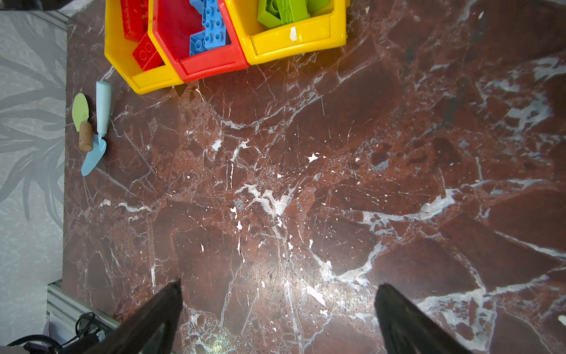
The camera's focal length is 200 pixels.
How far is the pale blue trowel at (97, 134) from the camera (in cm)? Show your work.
Actual size ~ 18.1 cm
Opposite edges: (91, 170), (106, 83)
Size in pixels = sqrt((106 - 91)**2 + (170 - 83)**2) = 88 px
Distance = focal length * actual size / size in pixels = 200 * 18.1 / 88 = 41.1 cm
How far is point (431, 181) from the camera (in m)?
0.20
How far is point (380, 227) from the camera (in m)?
0.22
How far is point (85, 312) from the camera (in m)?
0.48
